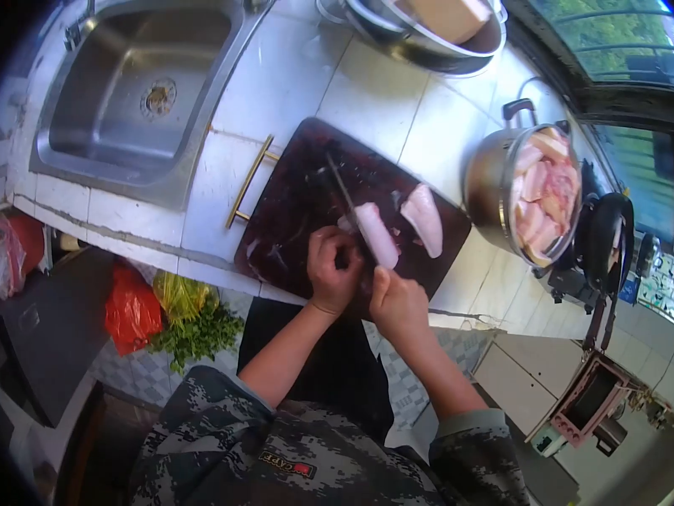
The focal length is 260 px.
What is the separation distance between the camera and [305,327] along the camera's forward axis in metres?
0.36

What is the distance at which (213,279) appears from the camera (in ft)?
1.32

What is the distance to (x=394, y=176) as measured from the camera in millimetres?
385

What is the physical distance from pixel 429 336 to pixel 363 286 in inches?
4.61

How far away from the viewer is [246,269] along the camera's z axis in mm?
385

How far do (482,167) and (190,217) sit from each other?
477 millimetres

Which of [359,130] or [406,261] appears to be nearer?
[359,130]

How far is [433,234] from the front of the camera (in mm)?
394

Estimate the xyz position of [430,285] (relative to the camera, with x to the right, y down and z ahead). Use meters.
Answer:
(0.173, 0.060, 0.458)

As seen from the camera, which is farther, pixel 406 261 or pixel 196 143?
pixel 406 261

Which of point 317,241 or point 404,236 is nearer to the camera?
point 317,241

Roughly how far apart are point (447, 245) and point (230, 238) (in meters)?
0.37

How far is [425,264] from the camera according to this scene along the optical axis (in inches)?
17.24

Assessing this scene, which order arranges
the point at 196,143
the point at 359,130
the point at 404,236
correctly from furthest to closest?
1. the point at 404,236
2. the point at 359,130
3. the point at 196,143

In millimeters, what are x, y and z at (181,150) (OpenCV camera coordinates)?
(-249, -161, 334)

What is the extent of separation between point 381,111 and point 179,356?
4.154 feet

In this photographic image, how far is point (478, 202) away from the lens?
15.35 inches

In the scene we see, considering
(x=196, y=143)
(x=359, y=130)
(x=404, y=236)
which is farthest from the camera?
(x=404, y=236)

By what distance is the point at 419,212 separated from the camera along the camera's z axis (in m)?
0.39

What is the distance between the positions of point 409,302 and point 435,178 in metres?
0.24

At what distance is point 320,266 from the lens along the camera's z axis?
0.34 meters

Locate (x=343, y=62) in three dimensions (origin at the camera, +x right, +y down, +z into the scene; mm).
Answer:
(3, -305, 334)

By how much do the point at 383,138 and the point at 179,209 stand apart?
345 mm
